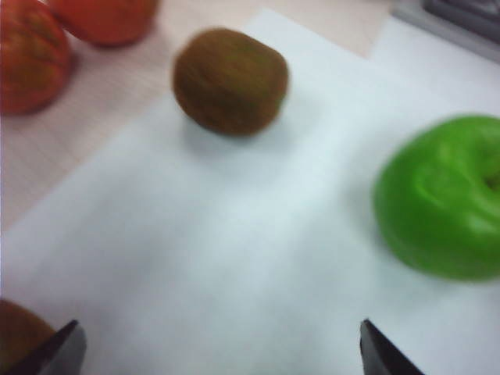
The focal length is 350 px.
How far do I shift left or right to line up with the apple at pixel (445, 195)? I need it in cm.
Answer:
8.4 cm right
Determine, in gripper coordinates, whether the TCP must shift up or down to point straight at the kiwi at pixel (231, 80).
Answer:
up
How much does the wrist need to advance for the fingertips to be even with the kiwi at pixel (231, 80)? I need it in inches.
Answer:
5.1 in
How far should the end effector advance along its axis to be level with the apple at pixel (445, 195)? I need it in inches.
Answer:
2.3 in
